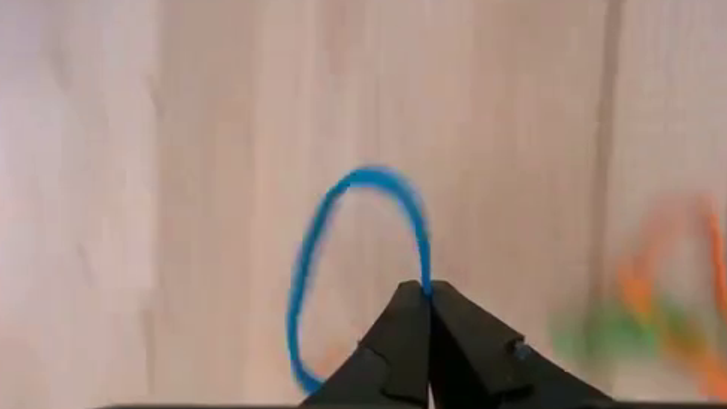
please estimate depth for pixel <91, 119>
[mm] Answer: The camera is 227 millimetres from pixel <91, 119>.
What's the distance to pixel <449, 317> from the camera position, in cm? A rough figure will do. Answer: Depth: 8 centimetres.
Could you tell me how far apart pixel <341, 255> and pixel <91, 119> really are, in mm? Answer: It comes to 133 millimetres.
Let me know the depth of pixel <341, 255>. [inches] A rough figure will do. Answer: Close to 8 inches.
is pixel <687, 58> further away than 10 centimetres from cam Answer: Yes
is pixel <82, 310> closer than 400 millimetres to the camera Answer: Yes
